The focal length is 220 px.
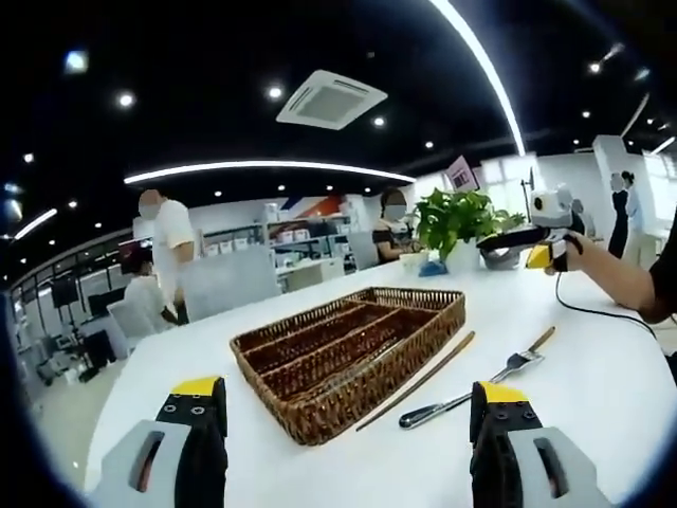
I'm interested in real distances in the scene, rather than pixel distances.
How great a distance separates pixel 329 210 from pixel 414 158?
91.69 inches

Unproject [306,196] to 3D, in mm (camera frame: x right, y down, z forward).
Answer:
(-1038, -1831, 4918)

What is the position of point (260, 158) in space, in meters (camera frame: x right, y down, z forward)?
(-1.472, -1.907, 3.082)

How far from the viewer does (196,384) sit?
7.9 cm

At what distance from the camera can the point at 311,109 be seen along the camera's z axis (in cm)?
189.3

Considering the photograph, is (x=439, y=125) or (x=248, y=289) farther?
(x=439, y=125)

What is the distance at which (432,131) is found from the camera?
3.072m

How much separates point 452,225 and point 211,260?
993 mm

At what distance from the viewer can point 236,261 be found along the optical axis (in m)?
0.943

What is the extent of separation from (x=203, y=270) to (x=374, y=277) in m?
0.781

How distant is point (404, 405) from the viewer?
0.645 ft

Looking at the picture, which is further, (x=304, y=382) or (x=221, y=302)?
(x=221, y=302)

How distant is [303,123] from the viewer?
2.136 metres

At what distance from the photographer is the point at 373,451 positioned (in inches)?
5.53

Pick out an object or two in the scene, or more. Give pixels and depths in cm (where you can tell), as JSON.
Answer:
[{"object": "wooden handle", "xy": [543, 339]}, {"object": "green potted plant", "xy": [457, 217], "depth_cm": 65.0}, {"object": "brown woven wicker cutlery tray", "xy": [348, 356], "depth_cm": 29.0}, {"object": "dark-handled utensil", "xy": [433, 409], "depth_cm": 17.2}, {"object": "long thin brown wooden stick", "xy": [418, 384], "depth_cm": 22.6}, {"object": "table", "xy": [592, 381]}]

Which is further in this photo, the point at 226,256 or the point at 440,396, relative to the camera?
the point at 226,256

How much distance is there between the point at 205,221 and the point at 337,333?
15.111ft

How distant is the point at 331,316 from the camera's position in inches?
18.45
